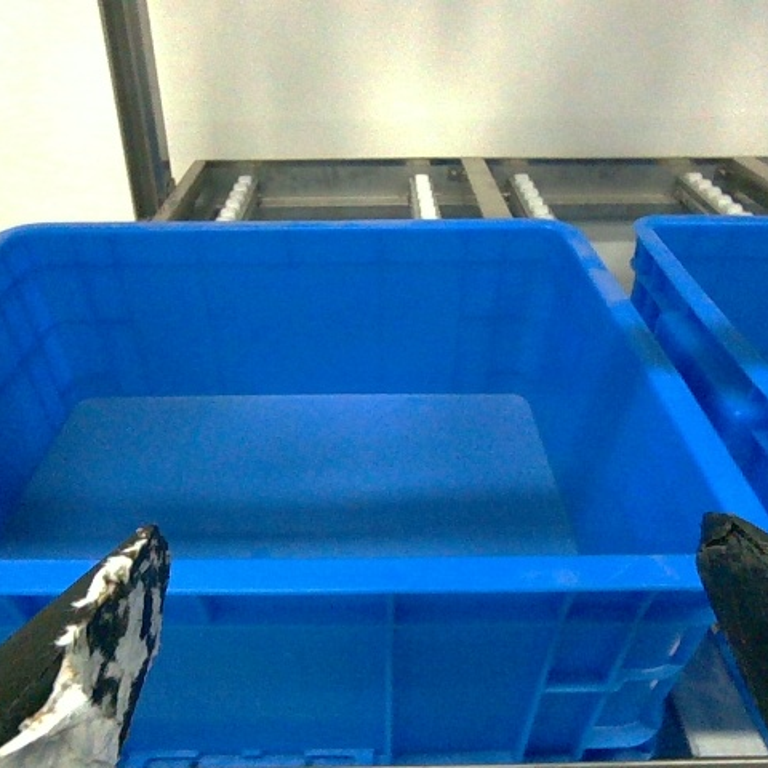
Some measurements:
**Question:** gripper to the blue box located at column 309, row 604 move?? left right up down fwd back
In cm, please.
**Answer:** left by 3.4 cm, then down by 10.7 cm, then forward by 8.5 cm

